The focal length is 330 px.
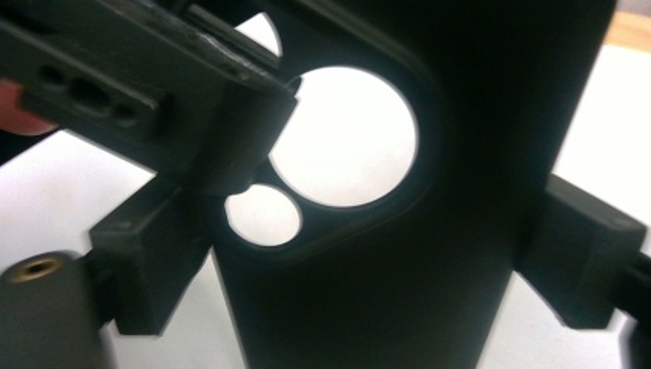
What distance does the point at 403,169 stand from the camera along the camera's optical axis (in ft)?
0.83

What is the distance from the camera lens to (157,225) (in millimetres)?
70

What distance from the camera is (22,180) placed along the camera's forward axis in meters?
0.32

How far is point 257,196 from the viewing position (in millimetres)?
263

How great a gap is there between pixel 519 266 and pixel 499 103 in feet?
0.14

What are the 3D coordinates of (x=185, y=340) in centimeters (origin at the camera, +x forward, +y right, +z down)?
(20.4, -8.6, 9.6)

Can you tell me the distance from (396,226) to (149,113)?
57mm

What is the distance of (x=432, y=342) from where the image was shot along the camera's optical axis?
0.10 meters

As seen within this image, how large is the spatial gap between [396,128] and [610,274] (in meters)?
0.22

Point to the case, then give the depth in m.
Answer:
[461, 231], 0.079 m

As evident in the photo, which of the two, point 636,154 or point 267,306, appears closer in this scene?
point 267,306

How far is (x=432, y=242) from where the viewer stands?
0.08 metres

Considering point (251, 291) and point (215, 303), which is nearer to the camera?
point (251, 291)

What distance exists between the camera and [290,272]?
88 millimetres

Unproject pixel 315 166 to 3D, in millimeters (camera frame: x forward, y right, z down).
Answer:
(270, -8, -14)

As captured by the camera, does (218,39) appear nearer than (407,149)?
Yes

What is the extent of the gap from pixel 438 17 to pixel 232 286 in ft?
0.27

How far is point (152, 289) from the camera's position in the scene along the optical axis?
0.225 feet
